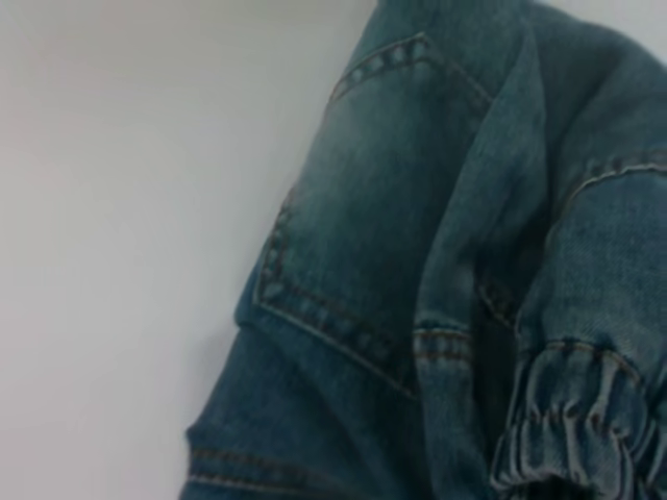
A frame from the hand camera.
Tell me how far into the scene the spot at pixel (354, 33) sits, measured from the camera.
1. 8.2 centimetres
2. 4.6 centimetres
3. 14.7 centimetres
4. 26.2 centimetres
4. 26.2 centimetres
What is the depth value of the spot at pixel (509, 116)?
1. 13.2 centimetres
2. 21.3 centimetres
2. 21.3 centimetres
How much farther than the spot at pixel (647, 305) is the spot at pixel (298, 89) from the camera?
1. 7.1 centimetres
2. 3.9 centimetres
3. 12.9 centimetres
1. 7.1 centimetres
